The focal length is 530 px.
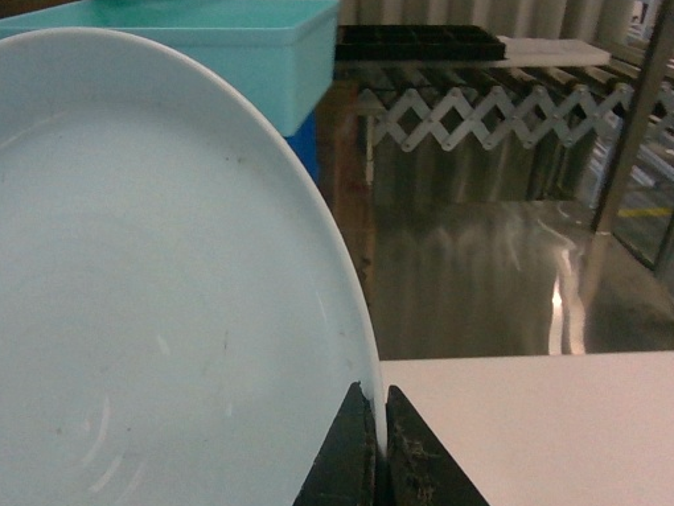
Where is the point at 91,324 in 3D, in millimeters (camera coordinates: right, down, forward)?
(-60, 18, 128)

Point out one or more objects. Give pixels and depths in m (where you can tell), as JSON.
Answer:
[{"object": "expanding roller conveyor", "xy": [488, 112], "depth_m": 1.280}, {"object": "blue tray", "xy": [197, 36]}]

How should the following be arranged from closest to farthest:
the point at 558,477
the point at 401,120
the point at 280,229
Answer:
the point at 280,229, the point at 558,477, the point at 401,120

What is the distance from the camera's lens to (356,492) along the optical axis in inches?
2.77

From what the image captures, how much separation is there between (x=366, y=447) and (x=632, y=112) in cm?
121.4

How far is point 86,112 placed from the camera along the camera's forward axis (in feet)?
0.434

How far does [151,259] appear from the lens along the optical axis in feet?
0.409

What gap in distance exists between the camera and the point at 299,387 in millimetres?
103

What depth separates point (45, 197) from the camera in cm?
13.7

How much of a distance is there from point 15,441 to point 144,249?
62 millimetres

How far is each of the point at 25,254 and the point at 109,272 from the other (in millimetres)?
28

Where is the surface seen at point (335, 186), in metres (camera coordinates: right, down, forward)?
(-0.005, -0.119, 0.970)

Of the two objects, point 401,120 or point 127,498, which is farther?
point 401,120

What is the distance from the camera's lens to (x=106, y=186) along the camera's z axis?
0.430 feet

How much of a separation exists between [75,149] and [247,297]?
6.2 centimetres

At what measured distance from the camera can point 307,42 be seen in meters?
0.517

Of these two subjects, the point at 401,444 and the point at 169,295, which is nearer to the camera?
the point at 401,444

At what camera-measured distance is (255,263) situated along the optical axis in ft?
0.375
